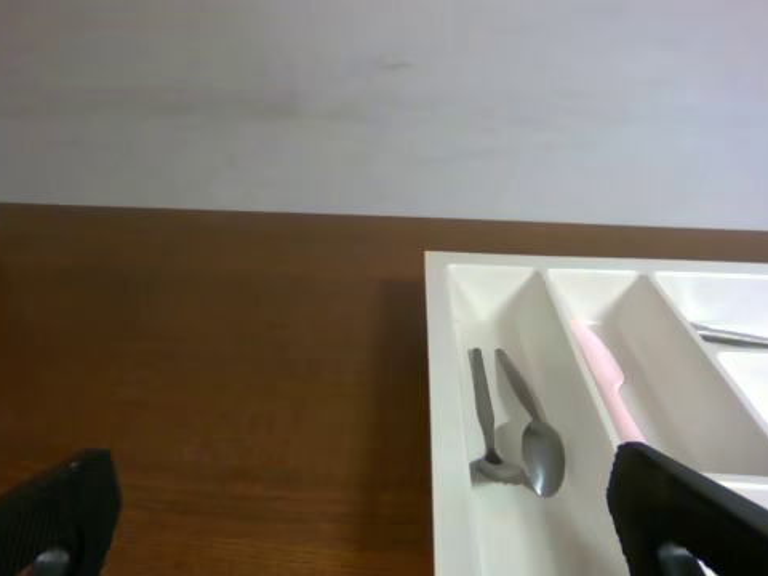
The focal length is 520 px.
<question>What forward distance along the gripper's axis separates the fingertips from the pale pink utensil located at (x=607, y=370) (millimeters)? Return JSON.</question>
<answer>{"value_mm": 244}</answer>
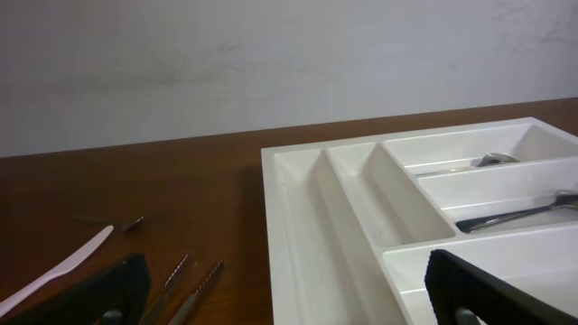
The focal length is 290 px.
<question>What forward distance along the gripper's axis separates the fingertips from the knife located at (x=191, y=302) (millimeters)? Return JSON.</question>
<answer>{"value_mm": 119}</answer>
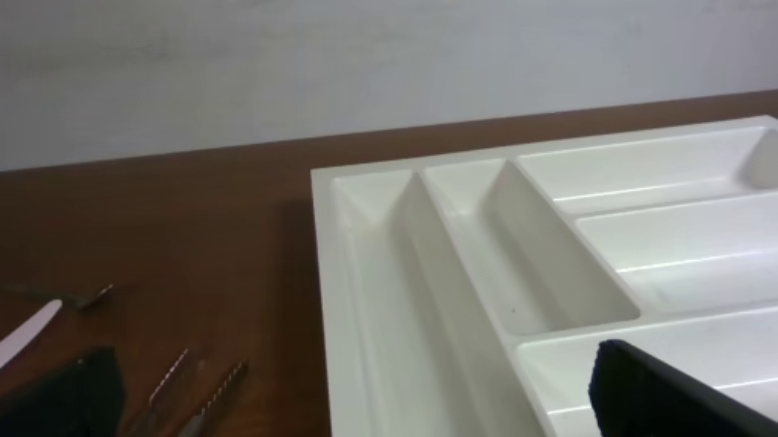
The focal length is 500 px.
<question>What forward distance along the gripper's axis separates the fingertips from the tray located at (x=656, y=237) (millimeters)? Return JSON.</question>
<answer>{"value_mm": 243}</answer>
